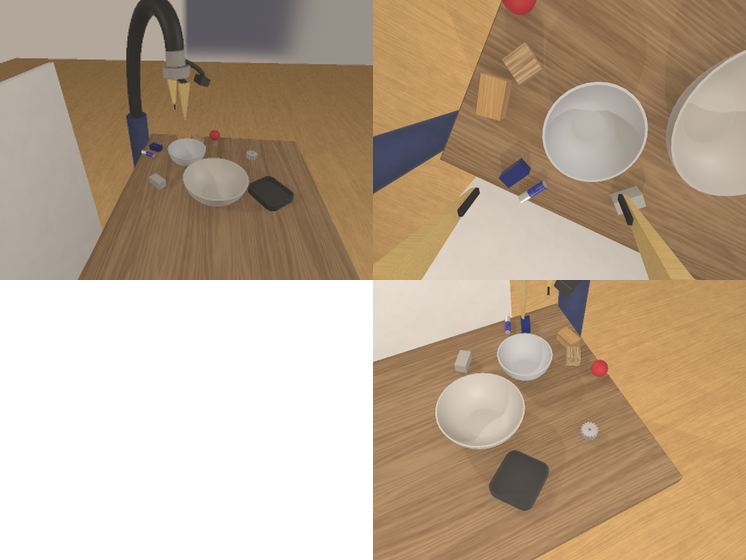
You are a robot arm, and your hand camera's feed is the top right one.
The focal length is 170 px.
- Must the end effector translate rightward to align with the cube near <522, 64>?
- no
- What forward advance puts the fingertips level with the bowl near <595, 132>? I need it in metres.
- 0.150 metres
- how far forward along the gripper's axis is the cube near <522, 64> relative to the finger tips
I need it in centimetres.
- 12.0 centimetres
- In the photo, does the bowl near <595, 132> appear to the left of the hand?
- no
